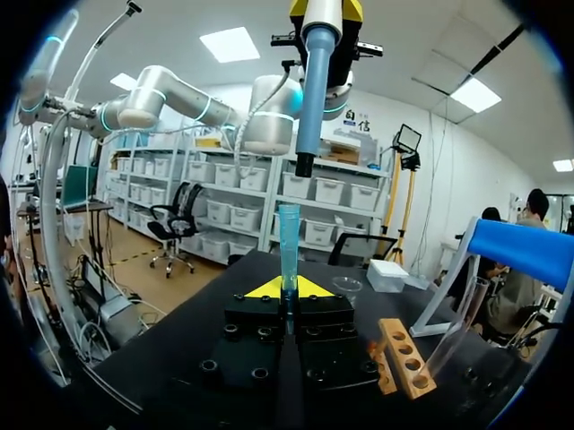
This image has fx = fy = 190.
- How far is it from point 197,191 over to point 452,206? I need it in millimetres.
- 3339 millimetres
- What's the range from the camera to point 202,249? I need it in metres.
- 2.097 metres
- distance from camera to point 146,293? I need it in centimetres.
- 114.7 centimetres
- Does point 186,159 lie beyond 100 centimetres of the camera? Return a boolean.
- true
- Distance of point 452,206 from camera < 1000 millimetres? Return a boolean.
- false
